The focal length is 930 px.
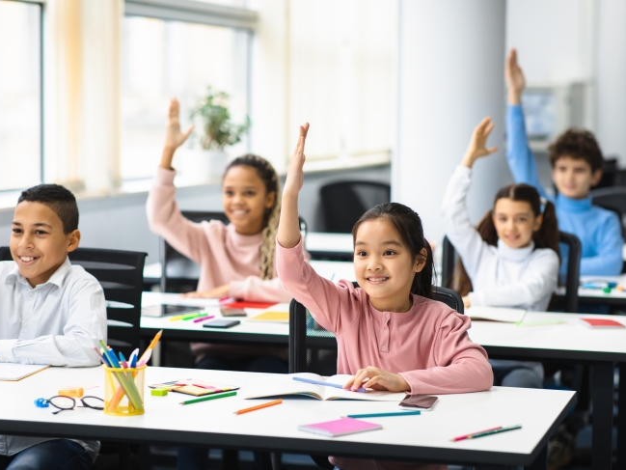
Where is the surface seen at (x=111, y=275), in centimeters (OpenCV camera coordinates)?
(-65, 13, 300)

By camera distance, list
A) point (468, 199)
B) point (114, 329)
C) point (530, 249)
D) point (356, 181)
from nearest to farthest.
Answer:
point (114, 329) < point (530, 249) < point (468, 199) < point (356, 181)

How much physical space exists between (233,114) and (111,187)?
1968mm

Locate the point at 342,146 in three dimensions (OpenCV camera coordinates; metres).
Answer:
(0.24, -0.72, 7.57)

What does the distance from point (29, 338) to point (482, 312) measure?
1.60 metres

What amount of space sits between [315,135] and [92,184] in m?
2.83

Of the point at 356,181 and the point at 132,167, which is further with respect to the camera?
the point at 356,181

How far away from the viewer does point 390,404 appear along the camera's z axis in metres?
2.14

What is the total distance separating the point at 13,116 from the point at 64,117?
0.24 meters

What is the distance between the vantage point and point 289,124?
6.57m

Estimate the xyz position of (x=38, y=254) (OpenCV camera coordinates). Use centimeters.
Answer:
(-79, 6, 269)

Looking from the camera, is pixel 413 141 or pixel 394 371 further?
pixel 413 141

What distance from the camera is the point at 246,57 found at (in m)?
6.54

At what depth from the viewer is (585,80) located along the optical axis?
9607mm

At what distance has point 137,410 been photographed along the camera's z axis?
2.05m

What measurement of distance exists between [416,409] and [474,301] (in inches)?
62.0

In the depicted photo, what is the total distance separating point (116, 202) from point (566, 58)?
6611mm

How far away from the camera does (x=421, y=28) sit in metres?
5.02

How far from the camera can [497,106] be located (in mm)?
5095

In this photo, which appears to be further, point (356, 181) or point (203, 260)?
point (356, 181)

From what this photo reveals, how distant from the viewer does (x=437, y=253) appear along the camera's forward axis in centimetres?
482

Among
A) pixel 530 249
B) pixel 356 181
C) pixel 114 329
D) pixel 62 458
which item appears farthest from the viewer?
pixel 356 181

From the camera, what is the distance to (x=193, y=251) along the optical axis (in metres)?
3.93
